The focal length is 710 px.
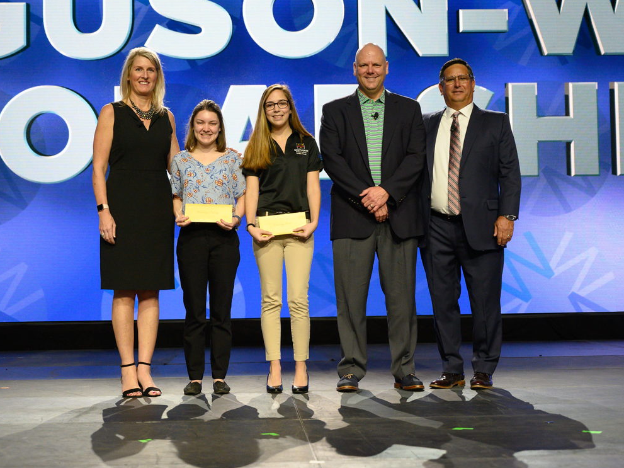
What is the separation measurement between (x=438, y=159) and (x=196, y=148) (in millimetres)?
1166

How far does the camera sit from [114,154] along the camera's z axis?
323cm

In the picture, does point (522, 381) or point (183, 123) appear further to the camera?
point (183, 123)

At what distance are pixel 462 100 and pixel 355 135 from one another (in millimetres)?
557

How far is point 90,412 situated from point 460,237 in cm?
183

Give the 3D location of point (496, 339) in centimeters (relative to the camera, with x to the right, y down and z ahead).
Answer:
(87, 49, 334)

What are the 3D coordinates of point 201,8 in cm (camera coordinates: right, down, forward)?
(-84, -172, 537)

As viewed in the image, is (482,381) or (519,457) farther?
(482,381)

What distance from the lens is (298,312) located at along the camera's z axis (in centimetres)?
330

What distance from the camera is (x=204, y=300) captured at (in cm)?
336

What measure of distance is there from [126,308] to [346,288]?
103 cm

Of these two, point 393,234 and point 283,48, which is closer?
point 393,234

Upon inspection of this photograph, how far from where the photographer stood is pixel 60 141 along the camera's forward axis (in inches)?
210

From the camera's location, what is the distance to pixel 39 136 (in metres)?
5.32

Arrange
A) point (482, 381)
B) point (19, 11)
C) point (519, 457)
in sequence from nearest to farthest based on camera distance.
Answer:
point (519, 457)
point (482, 381)
point (19, 11)

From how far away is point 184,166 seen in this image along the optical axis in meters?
3.26

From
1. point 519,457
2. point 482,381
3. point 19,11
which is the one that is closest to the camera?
point 519,457

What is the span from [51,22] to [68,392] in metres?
3.15

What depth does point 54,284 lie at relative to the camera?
17.4ft

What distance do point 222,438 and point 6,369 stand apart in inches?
98.3

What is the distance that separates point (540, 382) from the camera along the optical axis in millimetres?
3470

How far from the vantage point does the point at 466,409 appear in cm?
275

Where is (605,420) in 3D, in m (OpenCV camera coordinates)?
(1.05, 0.67, 2.55)
